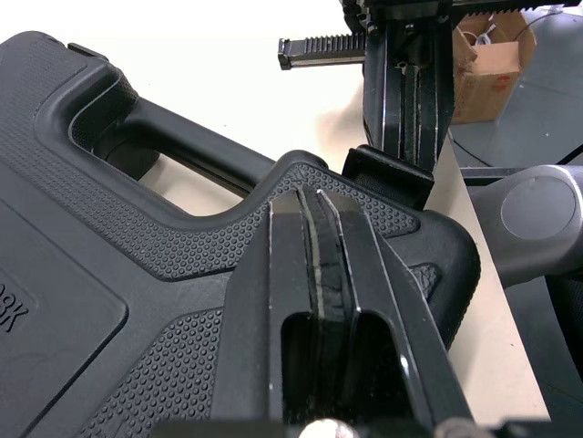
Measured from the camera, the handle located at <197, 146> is 6.0 in away.
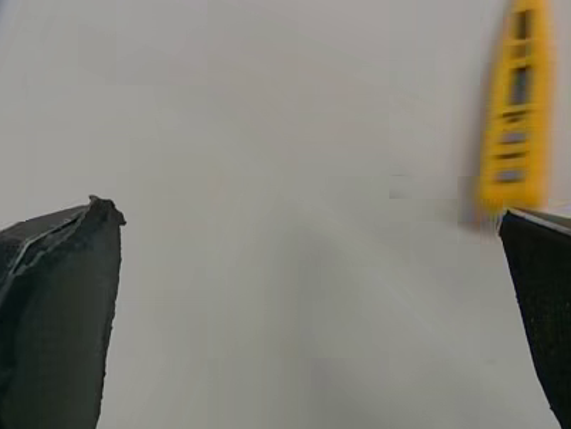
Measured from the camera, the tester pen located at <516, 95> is 7.3 in away.
